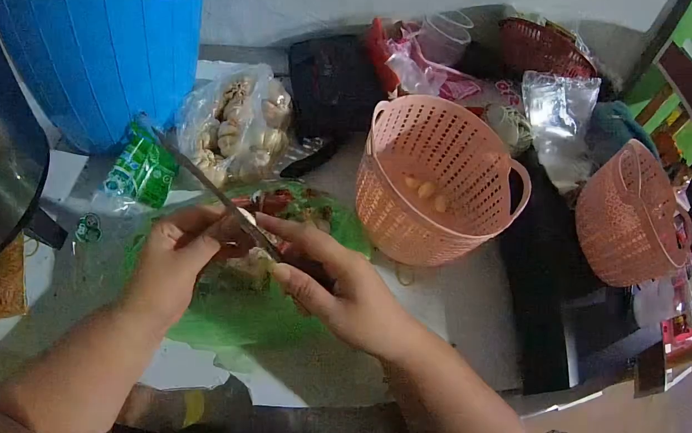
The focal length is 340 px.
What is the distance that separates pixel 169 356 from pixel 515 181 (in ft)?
1.380

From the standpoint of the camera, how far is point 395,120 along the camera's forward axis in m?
0.400

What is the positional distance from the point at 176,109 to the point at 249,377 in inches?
12.78

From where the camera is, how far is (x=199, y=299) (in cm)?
32.2

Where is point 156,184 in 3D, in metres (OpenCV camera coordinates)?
(-0.217, -0.037, 0.352)

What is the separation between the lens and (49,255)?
0.951 feet

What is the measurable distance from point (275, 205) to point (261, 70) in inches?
7.42

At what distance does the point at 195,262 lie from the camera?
251mm

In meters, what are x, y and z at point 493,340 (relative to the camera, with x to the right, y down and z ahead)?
(0.195, 0.155, 0.390)

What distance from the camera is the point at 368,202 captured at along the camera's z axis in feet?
1.176

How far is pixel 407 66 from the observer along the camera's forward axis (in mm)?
431

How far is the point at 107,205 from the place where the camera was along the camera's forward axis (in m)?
0.329

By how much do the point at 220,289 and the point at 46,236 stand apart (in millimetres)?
237

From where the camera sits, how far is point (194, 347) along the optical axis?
303 mm

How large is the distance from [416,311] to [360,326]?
0.172 meters

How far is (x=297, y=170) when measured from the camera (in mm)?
432

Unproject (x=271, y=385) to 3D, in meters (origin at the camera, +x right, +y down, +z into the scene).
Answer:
(-0.069, 0.169, 0.305)
